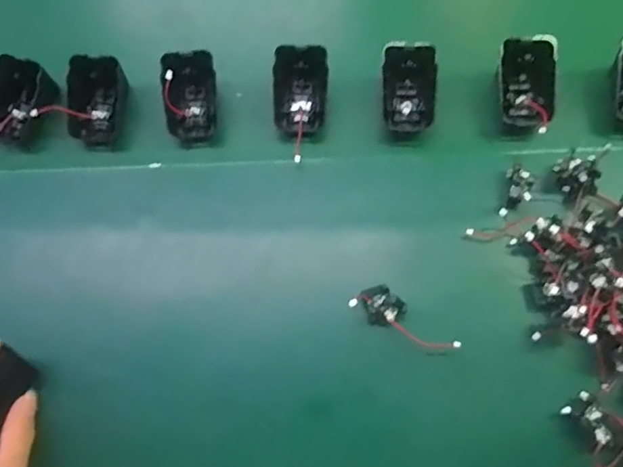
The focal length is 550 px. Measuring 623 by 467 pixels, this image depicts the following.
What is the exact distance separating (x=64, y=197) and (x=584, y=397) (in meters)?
0.423

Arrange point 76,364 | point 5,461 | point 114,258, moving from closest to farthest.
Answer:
1. point 5,461
2. point 76,364
3. point 114,258

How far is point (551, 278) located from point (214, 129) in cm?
29.0

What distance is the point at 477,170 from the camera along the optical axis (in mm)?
441

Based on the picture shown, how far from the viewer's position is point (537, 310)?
39.3 cm

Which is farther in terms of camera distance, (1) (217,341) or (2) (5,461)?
(1) (217,341)

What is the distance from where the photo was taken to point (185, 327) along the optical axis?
0.440 meters

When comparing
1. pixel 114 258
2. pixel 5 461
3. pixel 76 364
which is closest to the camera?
pixel 5 461

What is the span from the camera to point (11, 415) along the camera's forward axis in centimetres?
37.0

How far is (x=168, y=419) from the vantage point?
1.396ft

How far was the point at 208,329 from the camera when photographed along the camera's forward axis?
1.441ft

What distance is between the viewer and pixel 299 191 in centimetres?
45.4

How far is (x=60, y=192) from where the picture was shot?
17.94 inches

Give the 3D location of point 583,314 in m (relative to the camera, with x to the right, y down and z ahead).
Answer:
(0.182, 0.054, 0.365)

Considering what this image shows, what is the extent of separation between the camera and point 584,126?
0.453m

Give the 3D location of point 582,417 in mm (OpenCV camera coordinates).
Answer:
(180, 122, 363)

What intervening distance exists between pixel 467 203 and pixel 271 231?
0.526 feet

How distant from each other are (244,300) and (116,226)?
0.124 meters

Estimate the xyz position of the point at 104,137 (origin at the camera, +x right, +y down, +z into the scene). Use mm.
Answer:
(-174, -81, 460)

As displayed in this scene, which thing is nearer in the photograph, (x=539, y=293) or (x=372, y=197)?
(x=539, y=293)

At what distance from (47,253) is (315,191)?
22.9 centimetres

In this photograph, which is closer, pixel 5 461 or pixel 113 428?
pixel 5 461

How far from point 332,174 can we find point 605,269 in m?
0.214
